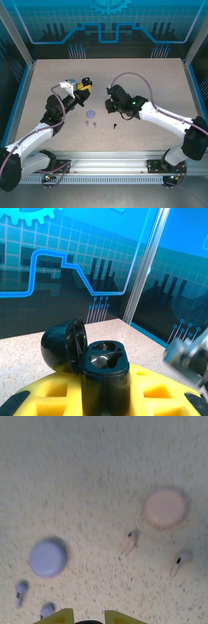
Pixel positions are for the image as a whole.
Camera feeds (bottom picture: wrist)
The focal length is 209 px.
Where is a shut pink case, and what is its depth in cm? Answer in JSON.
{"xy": [165, 508], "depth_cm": 24.6}
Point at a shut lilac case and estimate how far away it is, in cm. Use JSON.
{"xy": [47, 557], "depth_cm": 26.6}
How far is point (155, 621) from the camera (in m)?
0.236
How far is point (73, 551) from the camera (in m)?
0.279
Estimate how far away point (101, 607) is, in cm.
25.3
